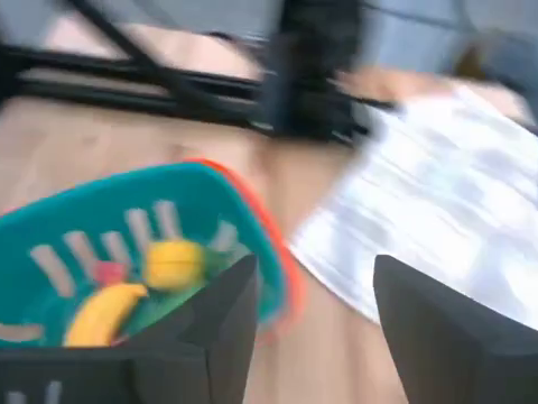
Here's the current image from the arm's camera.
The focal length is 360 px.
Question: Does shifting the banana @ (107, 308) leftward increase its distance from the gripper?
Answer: yes

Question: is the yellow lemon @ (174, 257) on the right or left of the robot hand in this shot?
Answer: left

